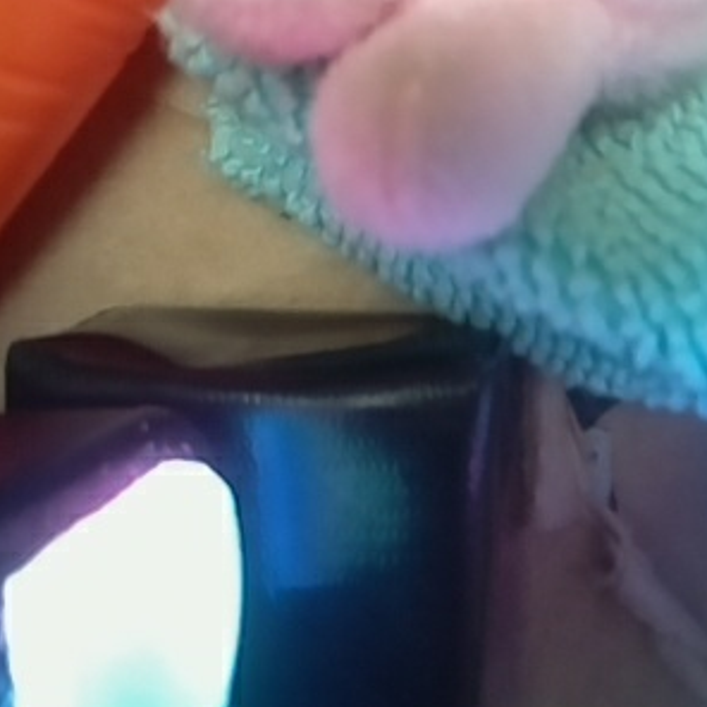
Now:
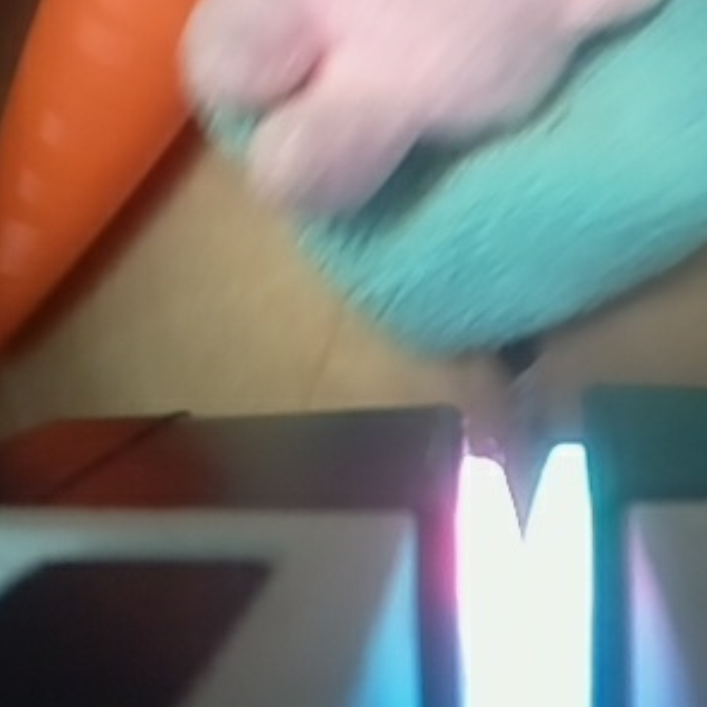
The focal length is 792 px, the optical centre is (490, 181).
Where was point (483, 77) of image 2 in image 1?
[679, 10]
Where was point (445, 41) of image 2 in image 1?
out of view
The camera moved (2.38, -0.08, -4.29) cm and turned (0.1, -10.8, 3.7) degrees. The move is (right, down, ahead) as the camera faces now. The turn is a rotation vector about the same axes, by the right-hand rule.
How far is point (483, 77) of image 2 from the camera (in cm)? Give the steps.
Match in image 1: (679, 10)
Lens distortion: small
Corrected for the turn = (679, 10) rotated by (-0.1, 10.8, -3.7) degrees = (834, -17)
Disparity in x = 834 - 483 = 351 px
Pixels from centre = 834 - 490 = 344 px
Depth = (focal length × move right - pixels from centre × move ahead) / disparity = (792 × 2.38 - 344 × (-4.29)) / 351 = (1884.96 - (-1475.76)) / 351 = 3360.72 / 351 = 9.6 cm
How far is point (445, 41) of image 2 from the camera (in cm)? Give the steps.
Match in image 1: out of view, so can't triangulate
Depth ≈ 9.4 cm
